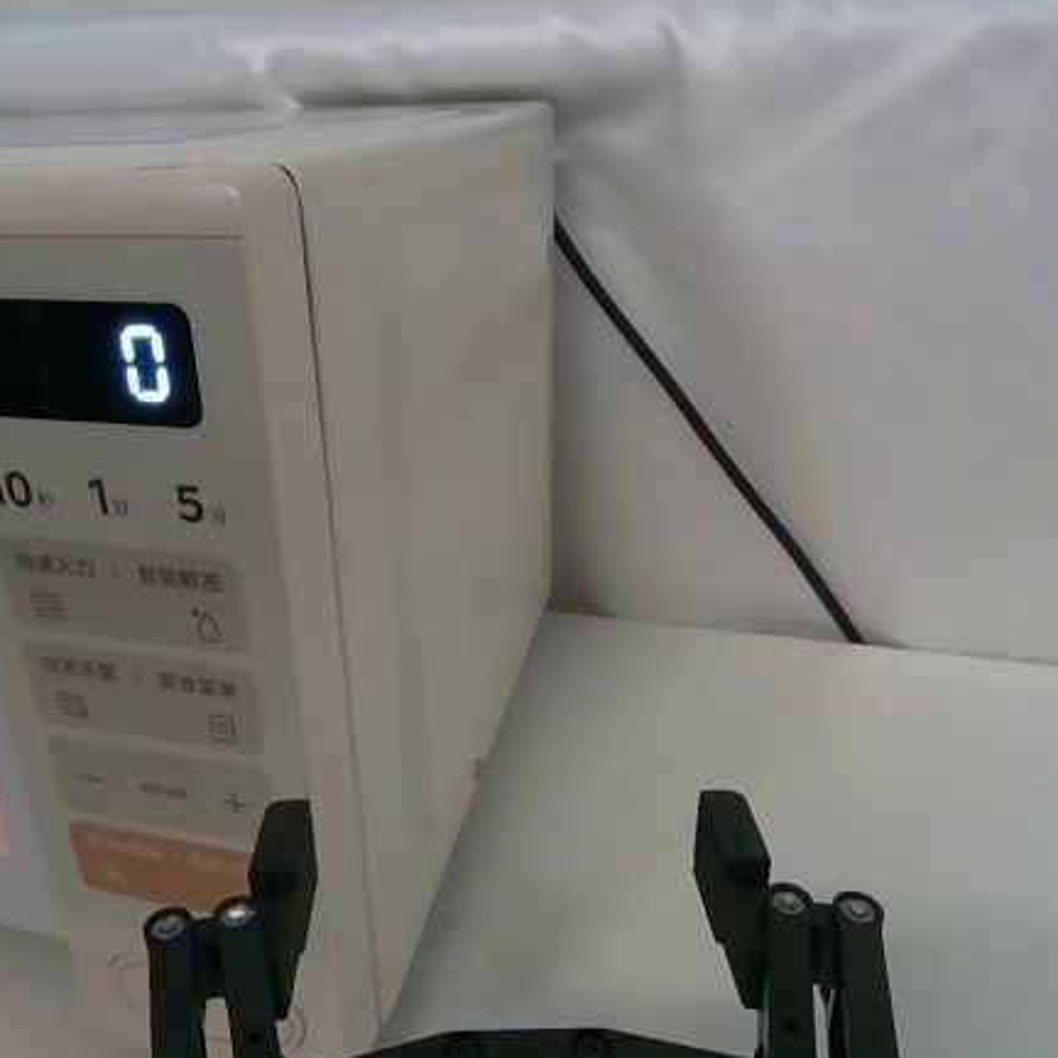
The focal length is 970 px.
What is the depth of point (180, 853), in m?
0.236
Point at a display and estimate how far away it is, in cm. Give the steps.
Location: (37, 358)
Opposite edges: (73, 419), (78, 302)
Apparent size = sqrt((78 - 73)**2 + (419 - 302)**2) = 117 px
Actual size ~ 2.4 cm
Distance from the camera = focal length * actual size / apparent size = 970 * 2.4 / 117 = 19.9 cm
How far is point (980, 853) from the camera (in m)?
0.356
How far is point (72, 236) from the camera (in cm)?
17.4
